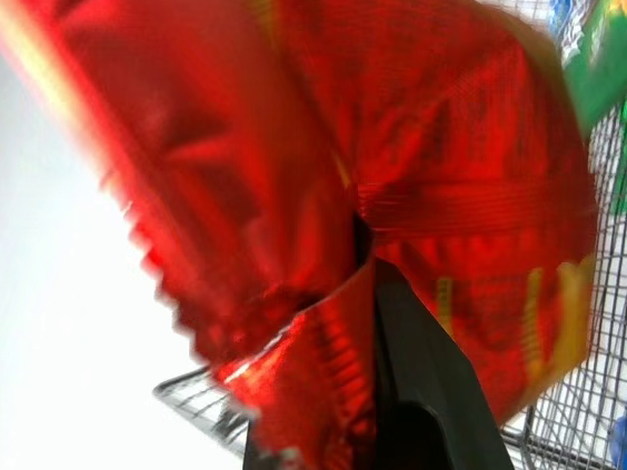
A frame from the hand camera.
What distance is the surface at (517, 36) from the camera at, in cm? Return JSON.

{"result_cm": 10.4}

How far away does the surface at (450, 339) sit from the point where this was shot, in cm? Return JSON.

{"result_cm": 6.9}

Out of the surface at (301, 259) and the surface at (557, 270), which one is the farther away? Return JSON.

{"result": "surface at (557, 270)"}

Estimate how far from the lens the surface at (325, 252) is. I need it in cm. Return JSON.

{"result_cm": 6.5}

How far off is the surface at (419, 340) from whoever took this picture, in cm? Return JSON.

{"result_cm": 6.7}

